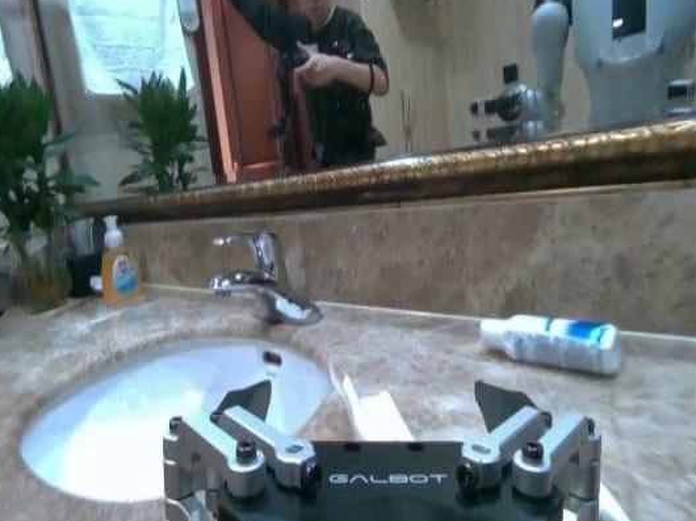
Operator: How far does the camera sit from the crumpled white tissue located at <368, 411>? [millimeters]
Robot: 407 millimeters.
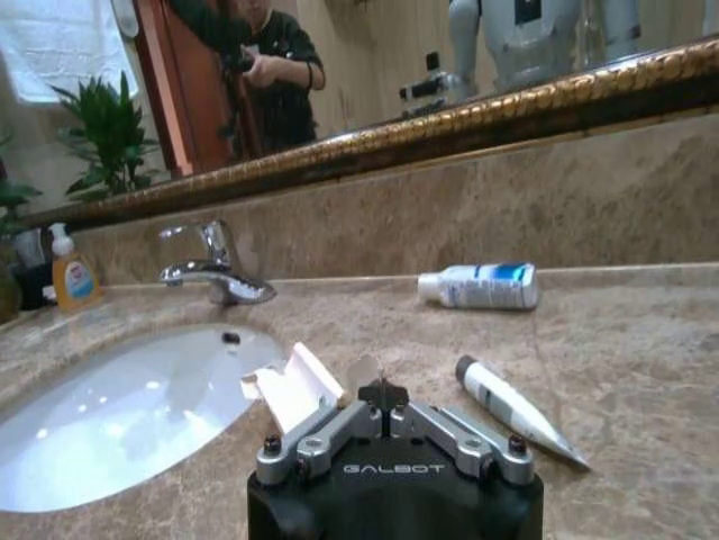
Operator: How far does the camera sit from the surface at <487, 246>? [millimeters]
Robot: 513 millimeters.
